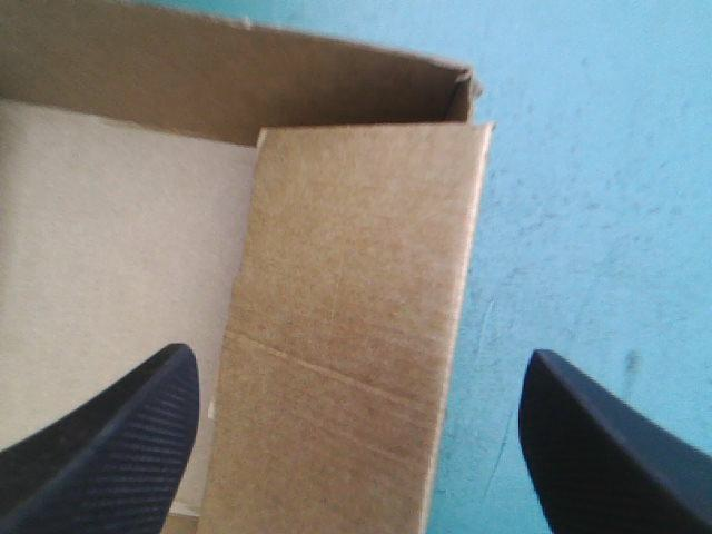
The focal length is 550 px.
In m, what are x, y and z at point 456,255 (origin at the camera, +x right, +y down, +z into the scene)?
(0.026, 0.004, 0.143)

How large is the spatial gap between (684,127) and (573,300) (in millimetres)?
100

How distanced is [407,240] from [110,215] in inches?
6.83

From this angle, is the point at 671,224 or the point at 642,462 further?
the point at 671,224

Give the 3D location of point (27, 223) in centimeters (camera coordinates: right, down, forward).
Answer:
(-15.6, -0.9, 26.5)

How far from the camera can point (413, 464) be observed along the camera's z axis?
144 millimetres

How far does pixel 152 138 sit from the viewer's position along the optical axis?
26.6 cm

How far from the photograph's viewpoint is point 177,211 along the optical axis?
0.265 meters

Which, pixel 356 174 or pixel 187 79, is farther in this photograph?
pixel 187 79

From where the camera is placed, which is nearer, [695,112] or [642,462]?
[642,462]

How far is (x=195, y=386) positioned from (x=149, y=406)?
0.024m

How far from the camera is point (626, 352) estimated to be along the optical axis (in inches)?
10.46

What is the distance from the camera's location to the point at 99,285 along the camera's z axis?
0.867 ft

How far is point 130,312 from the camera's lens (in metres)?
0.264

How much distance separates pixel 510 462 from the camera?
264 millimetres

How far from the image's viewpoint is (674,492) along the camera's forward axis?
69 millimetres

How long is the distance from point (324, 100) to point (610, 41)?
159 mm

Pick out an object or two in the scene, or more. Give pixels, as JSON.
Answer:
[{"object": "back wall", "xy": [221, 68]}]
